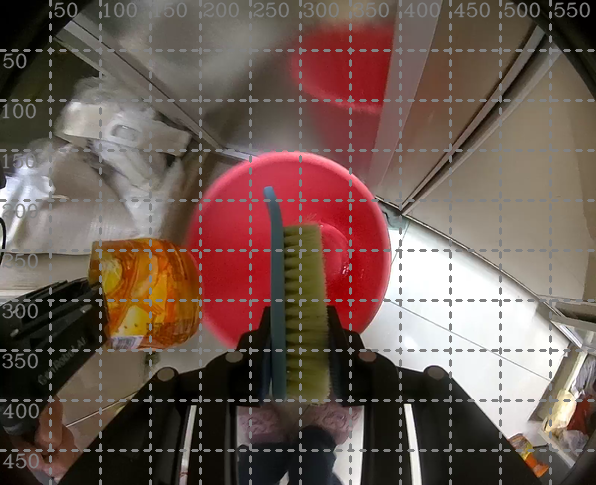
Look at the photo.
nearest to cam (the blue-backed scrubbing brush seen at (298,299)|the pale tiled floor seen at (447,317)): the blue-backed scrubbing brush
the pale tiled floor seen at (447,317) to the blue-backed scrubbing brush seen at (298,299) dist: 40.2 cm
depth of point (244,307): 26.2 cm
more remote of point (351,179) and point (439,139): point (351,179)
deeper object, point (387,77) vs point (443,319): point (443,319)
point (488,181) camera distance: 13.3 cm
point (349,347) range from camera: 8.1 cm
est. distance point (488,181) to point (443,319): 31.9 cm
